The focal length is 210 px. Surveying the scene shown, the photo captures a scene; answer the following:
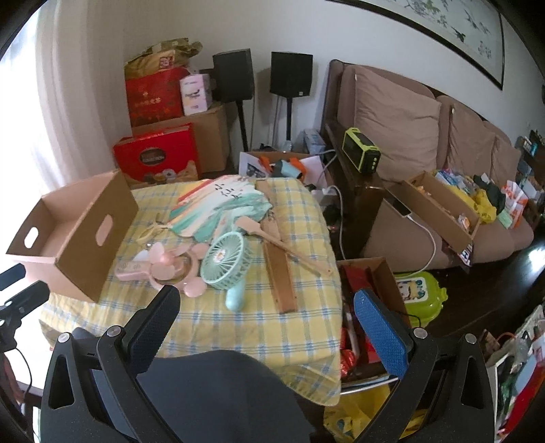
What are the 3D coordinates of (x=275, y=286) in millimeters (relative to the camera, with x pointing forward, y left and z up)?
(284, -10, -83)

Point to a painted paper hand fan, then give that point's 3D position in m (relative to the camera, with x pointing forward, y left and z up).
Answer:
(218, 204), at (0.397, 0.095, 0.041)

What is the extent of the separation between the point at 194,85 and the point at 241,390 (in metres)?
0.868

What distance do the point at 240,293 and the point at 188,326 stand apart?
0.281 feet

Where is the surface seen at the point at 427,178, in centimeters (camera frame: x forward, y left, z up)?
(72.4, -72.4, 21.8)

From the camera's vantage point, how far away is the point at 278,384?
187 millimetres

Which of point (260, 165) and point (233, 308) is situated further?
point (260, 165)

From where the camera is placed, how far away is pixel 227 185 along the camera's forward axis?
438mm

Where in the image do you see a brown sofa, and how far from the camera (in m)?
(426, 136), 0.738 m

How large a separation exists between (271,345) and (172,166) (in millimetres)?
708

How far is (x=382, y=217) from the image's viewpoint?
654 mm

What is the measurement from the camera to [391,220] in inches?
25.41

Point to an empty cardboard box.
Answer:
[68, 235]

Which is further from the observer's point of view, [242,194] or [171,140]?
[171,140]

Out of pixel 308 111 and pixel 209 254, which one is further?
pixel 308 111

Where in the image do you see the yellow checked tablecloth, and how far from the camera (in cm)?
[238,327], 24.6 cm

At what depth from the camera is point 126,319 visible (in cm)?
23.5

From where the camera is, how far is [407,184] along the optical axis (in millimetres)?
662

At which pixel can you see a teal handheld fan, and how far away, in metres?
[227, 262], 0.262 metres

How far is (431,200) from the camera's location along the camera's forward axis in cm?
59.1

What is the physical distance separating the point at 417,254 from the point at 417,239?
5.4 centimetres

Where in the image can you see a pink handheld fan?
(164, 266)

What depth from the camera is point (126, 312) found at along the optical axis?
9.59 inches
